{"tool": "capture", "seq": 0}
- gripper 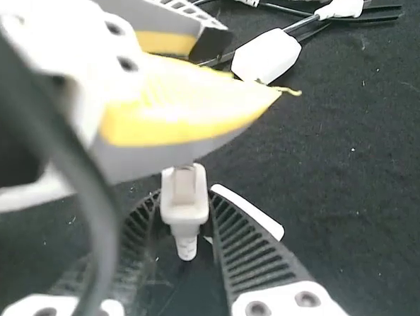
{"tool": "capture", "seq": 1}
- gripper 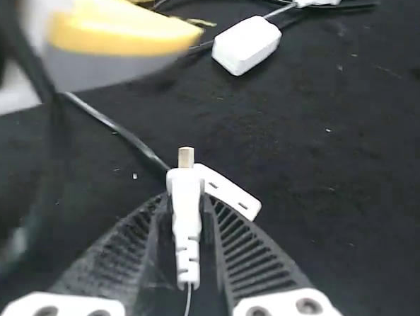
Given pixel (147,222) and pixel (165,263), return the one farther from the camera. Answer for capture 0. Pixel (165,263)
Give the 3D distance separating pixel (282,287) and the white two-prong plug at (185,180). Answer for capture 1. 5cm
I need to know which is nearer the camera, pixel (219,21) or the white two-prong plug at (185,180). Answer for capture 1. The white two-prong plug at (185,180)
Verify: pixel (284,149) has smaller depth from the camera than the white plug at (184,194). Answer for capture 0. No
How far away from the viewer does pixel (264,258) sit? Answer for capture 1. 9cm
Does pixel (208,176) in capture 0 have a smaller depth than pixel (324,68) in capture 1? Yes
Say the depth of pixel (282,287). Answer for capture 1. 8cm
